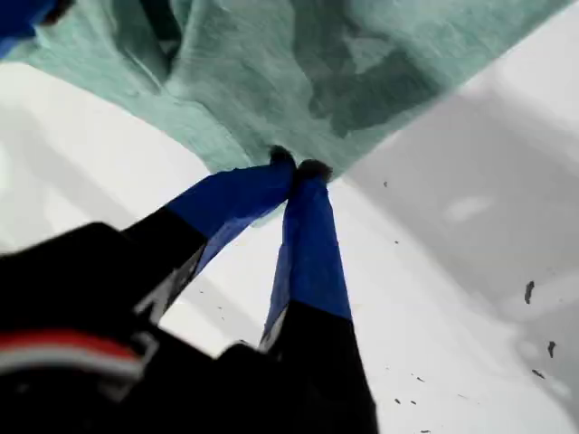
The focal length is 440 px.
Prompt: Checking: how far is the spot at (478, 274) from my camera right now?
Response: Roughly 17.7 centimeters from the viewpoint.

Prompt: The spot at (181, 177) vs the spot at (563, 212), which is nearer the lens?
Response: The spot at (563, 212) is the nearer one.

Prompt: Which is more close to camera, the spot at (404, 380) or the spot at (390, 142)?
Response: Looks like the spot at (390, 142).

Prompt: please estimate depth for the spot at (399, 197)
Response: The camera is 17.3 centimeters from the spot at (399, 197).

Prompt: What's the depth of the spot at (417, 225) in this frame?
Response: Approximately 17.6 centimeters.

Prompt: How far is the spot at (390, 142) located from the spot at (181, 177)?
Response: Best guess: 11.3 centimeters.

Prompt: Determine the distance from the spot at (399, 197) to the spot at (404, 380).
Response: I get 11.1 centimeters.

